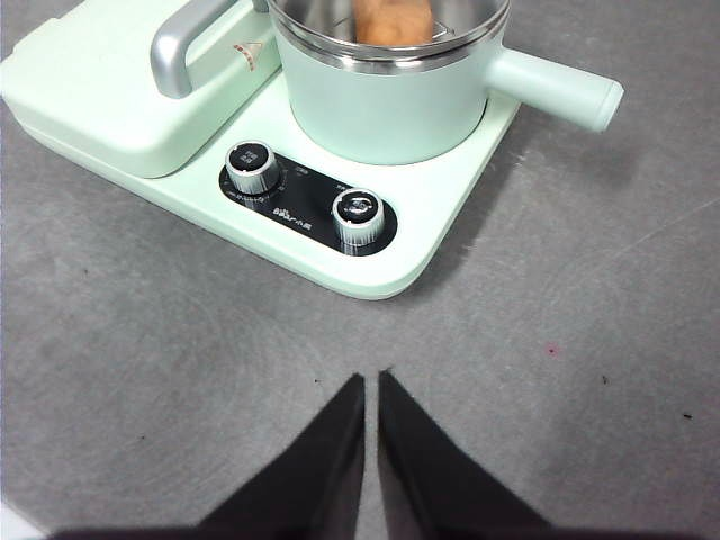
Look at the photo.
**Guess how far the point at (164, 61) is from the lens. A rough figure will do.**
34 cm

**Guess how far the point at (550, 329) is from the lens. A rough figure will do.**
36 cm

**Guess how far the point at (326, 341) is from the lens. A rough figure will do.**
35 cm

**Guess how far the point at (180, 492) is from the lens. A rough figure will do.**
31 cm

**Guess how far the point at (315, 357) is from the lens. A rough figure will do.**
35 cm

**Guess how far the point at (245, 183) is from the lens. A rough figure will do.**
34 cm

